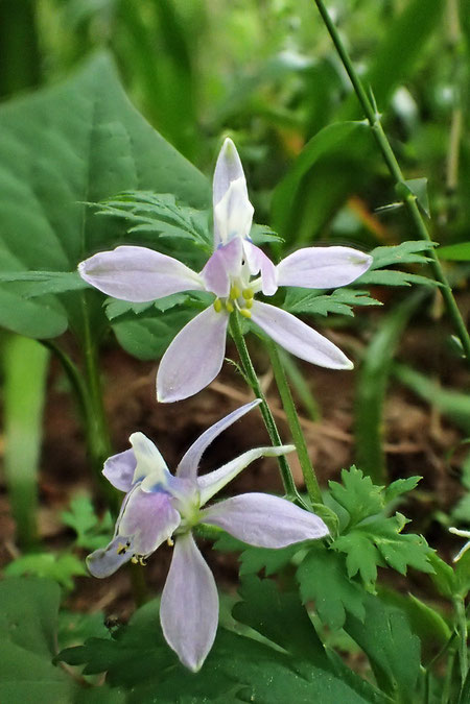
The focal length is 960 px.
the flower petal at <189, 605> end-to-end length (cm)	1
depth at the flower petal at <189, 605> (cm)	8
